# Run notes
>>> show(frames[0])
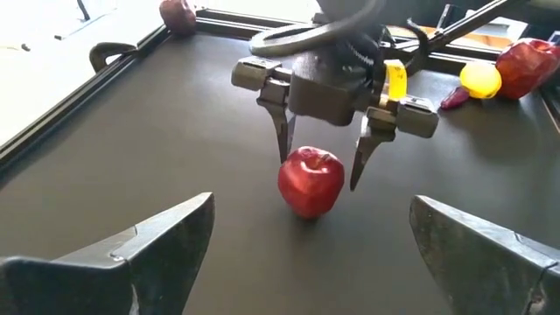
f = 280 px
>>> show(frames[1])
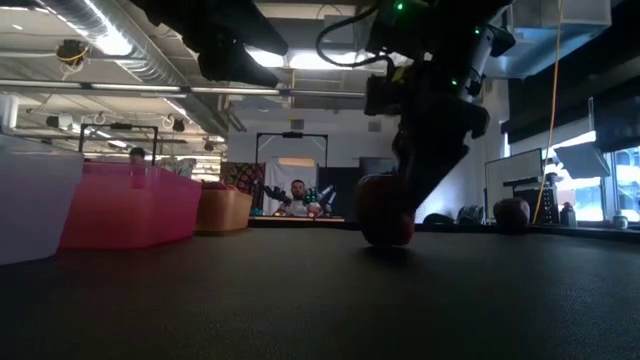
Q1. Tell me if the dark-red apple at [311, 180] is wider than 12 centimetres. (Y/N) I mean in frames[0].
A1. N

